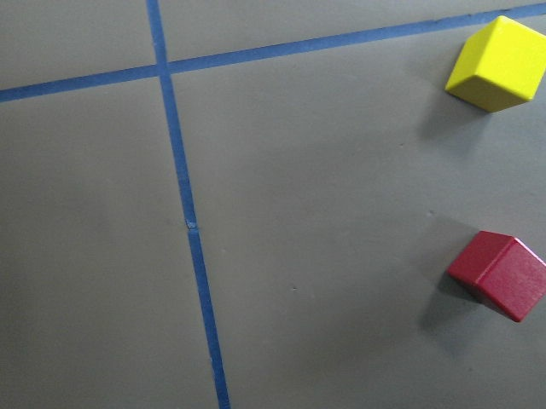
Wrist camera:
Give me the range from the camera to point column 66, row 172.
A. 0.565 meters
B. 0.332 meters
B. 0.332 meters
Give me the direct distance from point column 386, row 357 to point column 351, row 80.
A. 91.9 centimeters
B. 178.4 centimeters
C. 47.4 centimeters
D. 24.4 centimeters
D. 24.4 centimeters
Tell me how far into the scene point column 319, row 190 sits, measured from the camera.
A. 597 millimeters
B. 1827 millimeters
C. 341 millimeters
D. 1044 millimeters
C. 341 millimeters
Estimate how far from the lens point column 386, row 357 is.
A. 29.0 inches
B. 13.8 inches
B. 13.8 inches
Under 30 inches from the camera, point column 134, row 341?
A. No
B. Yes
B. Yes
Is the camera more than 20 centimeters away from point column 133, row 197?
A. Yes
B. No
A. Yes
